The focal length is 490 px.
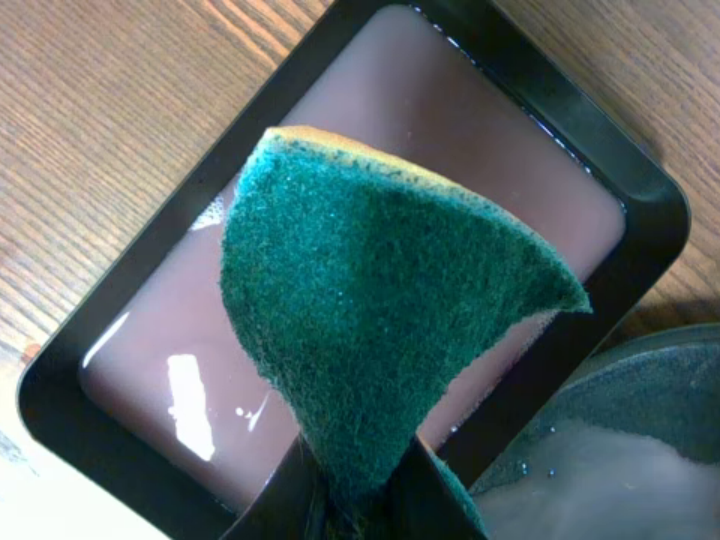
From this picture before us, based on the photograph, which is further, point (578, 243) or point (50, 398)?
point (578, 243)

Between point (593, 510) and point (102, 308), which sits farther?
point (593, 510)

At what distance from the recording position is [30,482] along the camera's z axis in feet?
0.826

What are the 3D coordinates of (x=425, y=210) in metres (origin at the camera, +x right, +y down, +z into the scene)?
(0.008, -0.008, 0.062)

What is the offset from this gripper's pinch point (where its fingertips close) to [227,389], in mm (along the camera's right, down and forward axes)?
(-67, 28, 158)

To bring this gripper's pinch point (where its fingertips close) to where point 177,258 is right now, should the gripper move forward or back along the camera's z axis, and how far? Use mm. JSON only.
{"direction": "forward", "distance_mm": 150}

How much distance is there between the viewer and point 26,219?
239 mm

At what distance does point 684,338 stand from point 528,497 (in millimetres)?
123

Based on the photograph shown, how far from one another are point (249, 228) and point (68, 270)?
0.223 m

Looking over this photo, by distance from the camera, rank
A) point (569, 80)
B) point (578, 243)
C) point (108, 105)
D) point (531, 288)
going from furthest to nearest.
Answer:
point (578, 243), point (108, 105), point (569, 80), point (531, 288)

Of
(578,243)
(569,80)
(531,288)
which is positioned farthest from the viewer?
(578,243)

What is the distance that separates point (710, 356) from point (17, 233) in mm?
373

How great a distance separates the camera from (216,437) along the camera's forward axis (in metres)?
0.255

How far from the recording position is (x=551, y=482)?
0.889 feet

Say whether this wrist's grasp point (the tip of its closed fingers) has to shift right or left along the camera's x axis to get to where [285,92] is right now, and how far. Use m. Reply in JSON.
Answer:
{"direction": "left", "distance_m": 0.032}

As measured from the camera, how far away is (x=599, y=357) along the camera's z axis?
0.874ft

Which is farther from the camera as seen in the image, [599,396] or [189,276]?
[599,396]

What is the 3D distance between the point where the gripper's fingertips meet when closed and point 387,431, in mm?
27

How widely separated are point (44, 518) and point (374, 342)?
280 millimetres

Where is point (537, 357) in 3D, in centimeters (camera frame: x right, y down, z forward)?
(9.2, 4.5, 25.2)

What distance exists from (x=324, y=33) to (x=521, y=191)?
125 mm

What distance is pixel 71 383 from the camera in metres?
0.241

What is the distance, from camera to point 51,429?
0.701 feet

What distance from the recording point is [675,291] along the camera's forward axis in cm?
26.8

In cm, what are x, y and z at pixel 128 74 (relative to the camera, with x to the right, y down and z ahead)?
(-11.4, -9.6, 23.7)

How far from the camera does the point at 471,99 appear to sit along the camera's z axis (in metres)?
0.248

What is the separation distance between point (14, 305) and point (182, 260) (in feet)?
0.289
